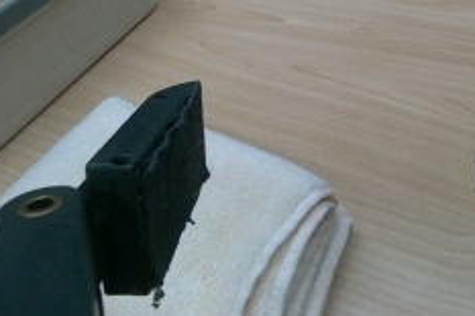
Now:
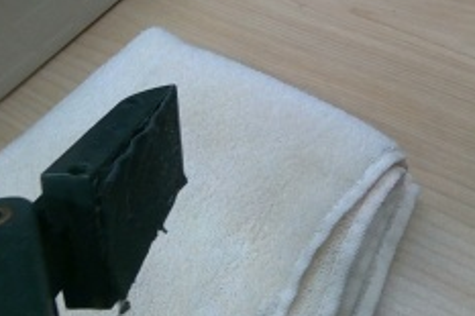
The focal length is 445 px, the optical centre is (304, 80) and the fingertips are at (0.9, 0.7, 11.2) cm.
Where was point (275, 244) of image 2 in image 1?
[222, 279]
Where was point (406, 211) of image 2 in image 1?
[341, 240]
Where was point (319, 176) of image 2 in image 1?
[258, 215]
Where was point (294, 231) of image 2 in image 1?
[238, 265]
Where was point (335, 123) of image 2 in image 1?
[271, 168]
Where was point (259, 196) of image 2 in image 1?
[208, 238]
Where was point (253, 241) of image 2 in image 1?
[204, 278]
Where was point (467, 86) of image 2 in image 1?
[396, 127]
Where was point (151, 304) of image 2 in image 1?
out of view
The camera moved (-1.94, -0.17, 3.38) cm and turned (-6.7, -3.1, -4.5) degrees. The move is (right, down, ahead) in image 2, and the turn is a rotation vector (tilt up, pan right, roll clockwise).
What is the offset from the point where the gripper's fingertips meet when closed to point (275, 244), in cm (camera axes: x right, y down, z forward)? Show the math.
In image 1: (222, 279)
Lens distortion: small
With the camera's turn undone = (222, 279) rotated by (6.7, 3.1, 4.5) degrees = (237, 212)
Shift in x = 237 − 275 = -38 px
Pixels from centre = 237 − 304 = -67 px
Depth = (focal length × move right − pixels from centre × move ahead) / shift = (445 × (-1.94) − (-67) × 3.38) / (-38) = (-863.3 − (-226.46)) / (-38) = -636.84 / (-38) = 16.8 cm
Right of the camera = (x − centre x) × depth / focal length = (275 − 304) × 16.8 / 445 = -1.1 cm
Down from the camera = (y − centre y) × depth / focal length = (244 − 80) × 16.8 / 445 = 6.2 cm
From the fingertips = (right, down, depth) − fingertips = (-1.1, 6.2, 16.8) − (0.9, 0.7, 11.2) = (-2.0, 5.5, 5.6) cm
Between the fingers? no
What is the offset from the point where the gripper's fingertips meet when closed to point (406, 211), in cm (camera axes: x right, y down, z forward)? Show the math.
In image 1: (341, 240)
Lens distortion: small
With the camera's turn undone = (341, 240) rotated by (6.7, 3.1, 4.5) degrees = (353, 187)
Shift in x = 353 − 406 = -53 px
Pixels from centre = 353 − 304 = 49 px
Depth = (focal length × move right − pixels from centre × move ahead) / shift = (445 × (-1.94) − 49 × 3.38) / (-53) = (-863.3 − 165.62) / (-53) = -1028.92 / (-53) = 19.4 cm
Right of the camera = (x − centre x) × depth / focal length = (406 − 304) × 19.4 / 445 = 4.4 cm
Down from the camera = (y − centre y) × depth / focal length = (211 − 80) × 19.4 / 445 = 5.7 cm
From the fingertips = (right, down, depth) − fingertips = (4.4, 5.7, 19.4) − (0.9, 0.7, 11.2) = (3.5, 5.0, 8.2) cm
Between the fingers? no
